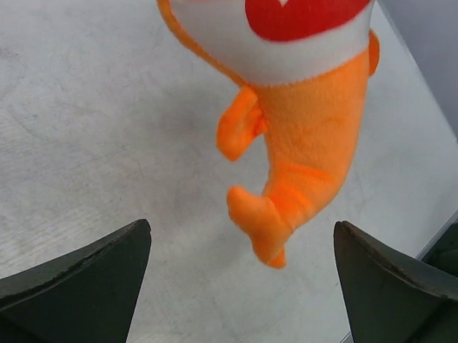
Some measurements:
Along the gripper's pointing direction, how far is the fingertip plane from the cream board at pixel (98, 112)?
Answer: about 19.0cm
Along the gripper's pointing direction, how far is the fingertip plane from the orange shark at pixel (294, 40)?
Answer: about 7.2cm
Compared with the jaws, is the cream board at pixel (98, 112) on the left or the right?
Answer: left
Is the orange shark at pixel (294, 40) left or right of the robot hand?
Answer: right
